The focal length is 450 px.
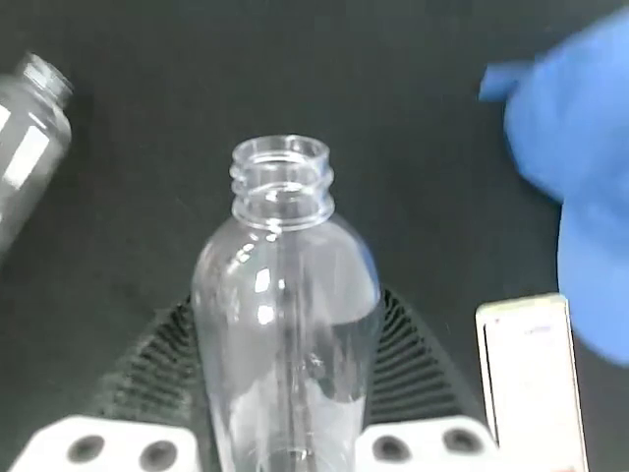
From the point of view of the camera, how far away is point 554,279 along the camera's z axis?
0.333 metres

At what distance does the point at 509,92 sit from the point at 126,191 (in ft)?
0.917

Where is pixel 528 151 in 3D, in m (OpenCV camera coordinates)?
(0.159, -0.059, 0.322)

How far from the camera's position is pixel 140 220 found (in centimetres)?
27.5

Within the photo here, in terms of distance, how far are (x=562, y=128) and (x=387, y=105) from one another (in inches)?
4.79

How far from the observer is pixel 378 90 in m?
0.313

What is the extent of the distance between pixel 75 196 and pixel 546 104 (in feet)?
1.033

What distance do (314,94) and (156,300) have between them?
0.555 feet

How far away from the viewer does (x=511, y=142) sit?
0.328 m

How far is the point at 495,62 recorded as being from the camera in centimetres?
33.5

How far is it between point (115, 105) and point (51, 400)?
0.179 metres

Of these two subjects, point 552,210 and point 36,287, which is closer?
point 36,287

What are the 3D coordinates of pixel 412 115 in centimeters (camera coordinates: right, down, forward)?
(7.4, -8.4, 31.8)

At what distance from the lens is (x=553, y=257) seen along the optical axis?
335 mm

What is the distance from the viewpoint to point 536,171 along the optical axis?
0.325 m

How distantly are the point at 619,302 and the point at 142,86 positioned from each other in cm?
37.7

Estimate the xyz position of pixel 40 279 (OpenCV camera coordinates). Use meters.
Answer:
(-0.155, 0.027, 0.261)

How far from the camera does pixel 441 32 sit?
32.7 centimetres

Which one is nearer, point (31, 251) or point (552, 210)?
point (31, 251)

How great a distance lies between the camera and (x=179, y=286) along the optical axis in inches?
10.90
